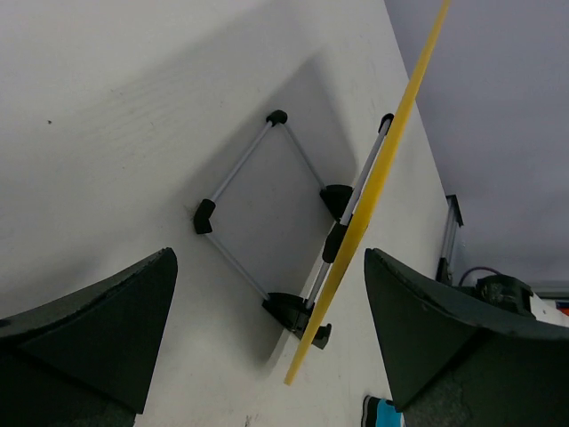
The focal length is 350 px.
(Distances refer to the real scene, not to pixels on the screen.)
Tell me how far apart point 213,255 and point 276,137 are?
0.137 meters

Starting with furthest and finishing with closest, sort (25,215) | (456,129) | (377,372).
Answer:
(456,129) > (377,372) > (25,215)

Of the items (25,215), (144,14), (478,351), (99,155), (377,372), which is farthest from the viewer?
(377,372)

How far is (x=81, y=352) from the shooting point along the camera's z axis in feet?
0.267

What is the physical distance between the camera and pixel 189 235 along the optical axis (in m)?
0.246

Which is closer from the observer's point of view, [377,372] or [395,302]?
[395,302]

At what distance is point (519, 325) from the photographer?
72 millimetres

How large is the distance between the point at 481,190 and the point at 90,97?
34.59 inches

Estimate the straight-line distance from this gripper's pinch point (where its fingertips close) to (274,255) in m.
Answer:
0.165

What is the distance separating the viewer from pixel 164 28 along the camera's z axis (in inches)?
9.82

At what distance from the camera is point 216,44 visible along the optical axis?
0.288 meters

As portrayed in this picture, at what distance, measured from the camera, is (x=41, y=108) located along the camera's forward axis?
183 mm

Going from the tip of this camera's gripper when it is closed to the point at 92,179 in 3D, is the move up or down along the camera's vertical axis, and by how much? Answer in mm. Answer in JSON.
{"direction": "up", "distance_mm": 39}

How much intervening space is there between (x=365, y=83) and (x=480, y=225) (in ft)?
1.916

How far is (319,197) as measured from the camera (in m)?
0.386

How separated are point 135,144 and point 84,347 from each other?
0.166m

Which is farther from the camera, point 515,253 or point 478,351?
point 515,253

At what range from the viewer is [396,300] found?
0.365ft

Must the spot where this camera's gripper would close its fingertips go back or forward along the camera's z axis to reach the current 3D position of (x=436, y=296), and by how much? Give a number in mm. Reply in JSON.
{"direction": "back", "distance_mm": 56}

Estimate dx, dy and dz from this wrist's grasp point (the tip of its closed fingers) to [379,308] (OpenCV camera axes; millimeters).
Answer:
(41, 17, -19)

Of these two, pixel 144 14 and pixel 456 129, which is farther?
pixel 456 129

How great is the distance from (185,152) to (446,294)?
20.5 cm

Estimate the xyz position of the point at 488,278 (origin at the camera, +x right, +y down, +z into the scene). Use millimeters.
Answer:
(376, 112, 633)

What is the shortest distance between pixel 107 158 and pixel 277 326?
19.4 cm

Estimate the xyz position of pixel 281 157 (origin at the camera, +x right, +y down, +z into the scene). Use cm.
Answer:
(-0.1, -5.8, 33.9)

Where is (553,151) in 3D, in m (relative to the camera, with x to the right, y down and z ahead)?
(0.569, -0.138, 0.725)

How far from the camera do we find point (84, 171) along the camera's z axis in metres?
0.196
